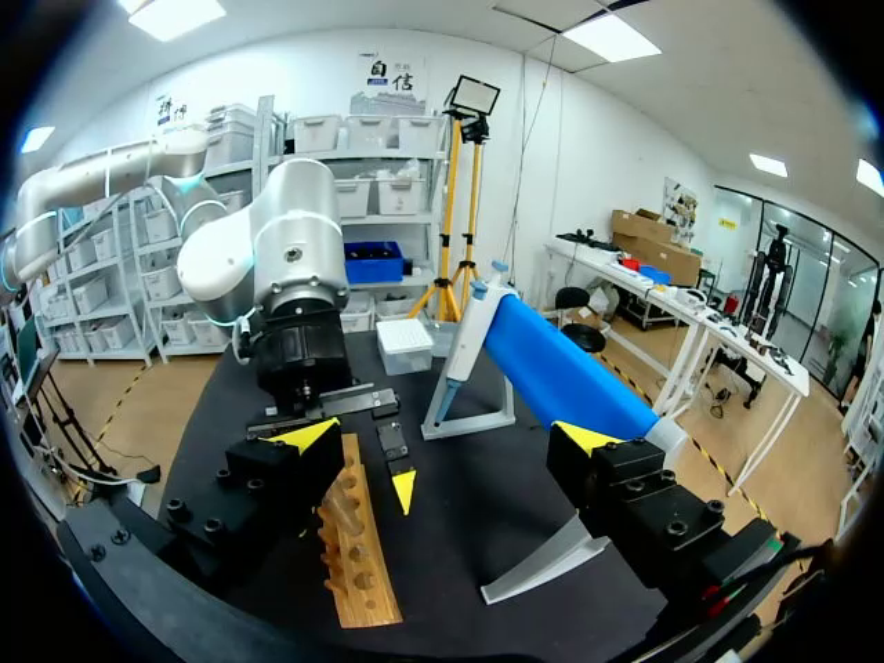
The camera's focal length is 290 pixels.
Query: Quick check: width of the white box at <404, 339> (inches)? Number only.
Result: 4.3
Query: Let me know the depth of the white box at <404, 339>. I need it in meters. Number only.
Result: 0.620
